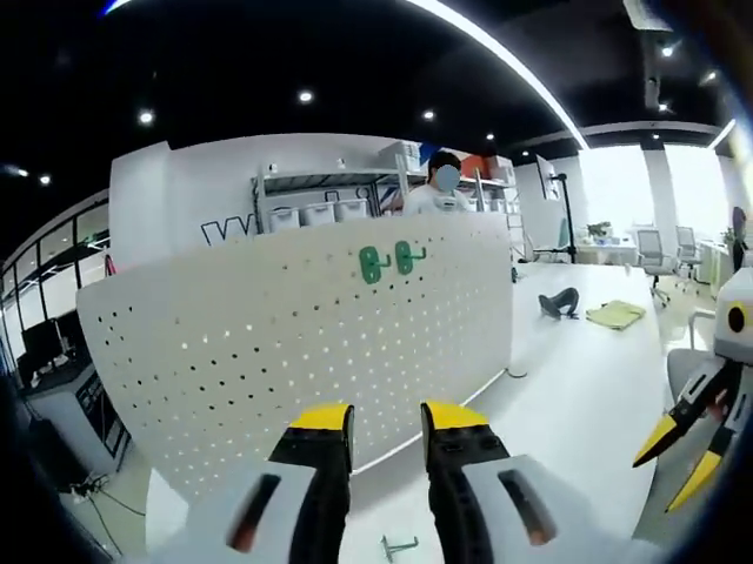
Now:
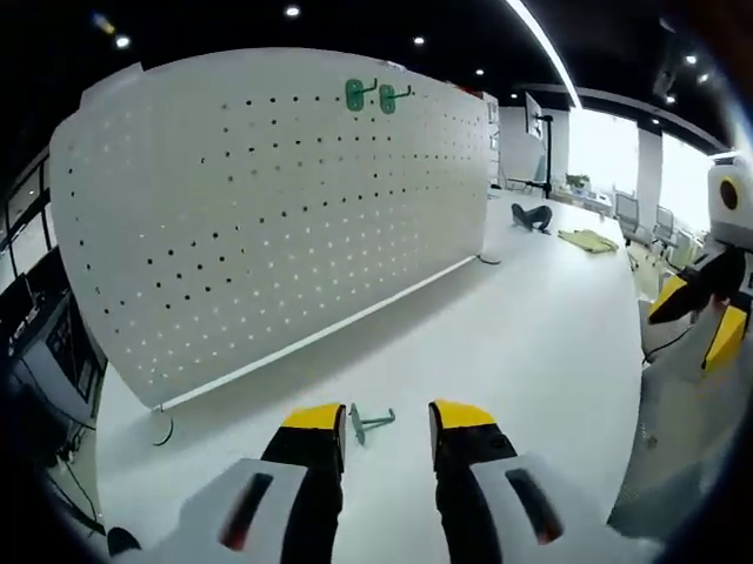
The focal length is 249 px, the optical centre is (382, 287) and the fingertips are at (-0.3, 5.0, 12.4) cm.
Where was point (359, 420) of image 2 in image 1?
[388, 546]
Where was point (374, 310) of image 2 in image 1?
[403, 447]
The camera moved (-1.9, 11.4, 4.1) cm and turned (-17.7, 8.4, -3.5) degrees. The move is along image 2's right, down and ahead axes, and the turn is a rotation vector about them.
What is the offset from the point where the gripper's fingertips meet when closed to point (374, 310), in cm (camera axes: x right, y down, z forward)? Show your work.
Same point in image 1: (403, 447)
Lens distortion: too large to triangulate
Depth by eye ≈ 39.3 cm
Right of the camera = (x − centre x) × depth / focal length = (374 − 382) × 39.3 / 249 = -1.3 cm
Down from the camera = (y − centre y) × depth / focal length = (310 − 287) × 39.3 / 249 = 3.6 cm
Offset = (right, down, depth) − fingertips = (-1.3, 3.6, 39.3) − (-0.3, 5.0, 12.4) = (-1.0, -1.4, 26.9) cm
Between the fingers? no
